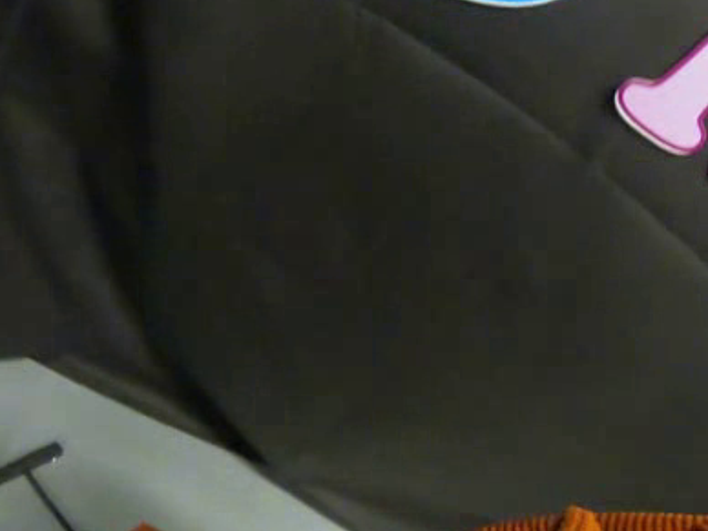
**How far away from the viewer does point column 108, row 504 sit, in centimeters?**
Approx. 87 centimeters.

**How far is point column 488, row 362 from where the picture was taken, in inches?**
Approx. 29 inches.

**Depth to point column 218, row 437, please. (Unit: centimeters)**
Approx. 101 centimeters.

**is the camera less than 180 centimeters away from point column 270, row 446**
Yes.

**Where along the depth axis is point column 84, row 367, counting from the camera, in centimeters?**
Approx. 99 centimeters.

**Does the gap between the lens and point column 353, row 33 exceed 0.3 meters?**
Yes.

